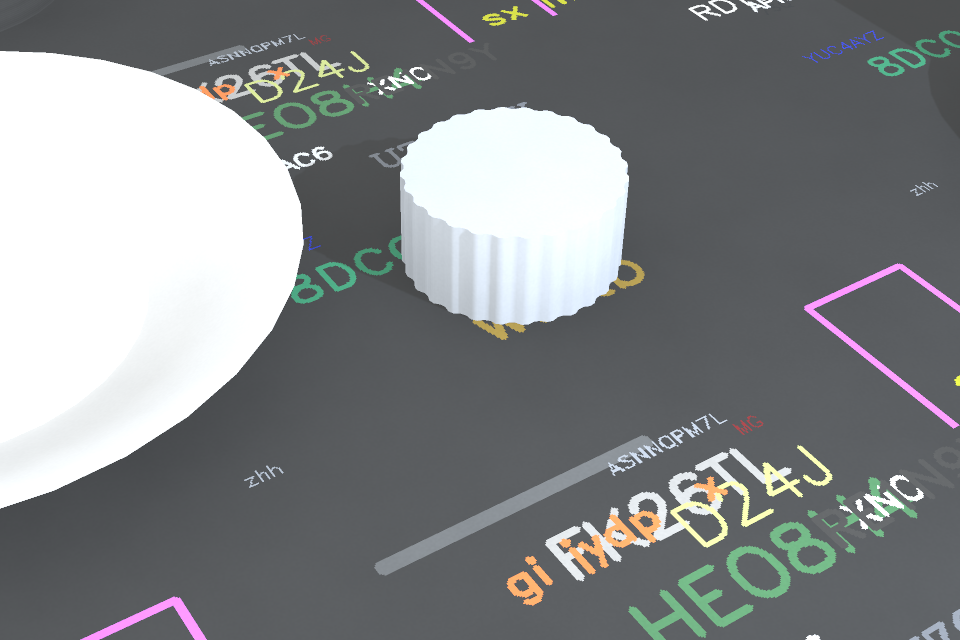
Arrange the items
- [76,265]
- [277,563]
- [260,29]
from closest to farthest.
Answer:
[277,563]
[76,265]
[260,29]

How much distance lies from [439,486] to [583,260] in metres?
0.073

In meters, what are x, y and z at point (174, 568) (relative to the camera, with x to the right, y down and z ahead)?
(-0.065, 0.052, 0.319)

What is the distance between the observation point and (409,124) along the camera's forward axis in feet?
1.475

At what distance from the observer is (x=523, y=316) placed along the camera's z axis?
37.9 centimetres

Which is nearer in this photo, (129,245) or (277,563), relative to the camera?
(277,563)

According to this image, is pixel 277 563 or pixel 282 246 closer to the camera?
pixel 277 563

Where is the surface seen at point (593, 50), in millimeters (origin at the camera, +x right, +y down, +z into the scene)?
(36, -86, 484)

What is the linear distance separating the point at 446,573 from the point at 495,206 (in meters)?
0.098

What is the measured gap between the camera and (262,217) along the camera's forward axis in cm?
38.0

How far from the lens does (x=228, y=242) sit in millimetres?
381

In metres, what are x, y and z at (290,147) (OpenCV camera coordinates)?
(-0.055, -0.050, 0.439)

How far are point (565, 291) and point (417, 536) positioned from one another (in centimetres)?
8.3

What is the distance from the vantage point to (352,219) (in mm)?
413

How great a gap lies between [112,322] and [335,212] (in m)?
0.073

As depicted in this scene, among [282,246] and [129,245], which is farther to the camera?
[129,245]

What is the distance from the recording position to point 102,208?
0.407 meters

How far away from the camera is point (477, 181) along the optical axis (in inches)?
14.98

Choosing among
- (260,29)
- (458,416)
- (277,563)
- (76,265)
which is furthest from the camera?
(260,29)

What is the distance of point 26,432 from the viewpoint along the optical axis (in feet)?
1.125

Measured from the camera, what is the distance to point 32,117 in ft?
1.388

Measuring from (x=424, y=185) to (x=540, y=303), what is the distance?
42 mm

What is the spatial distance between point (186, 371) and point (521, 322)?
0.285 feet
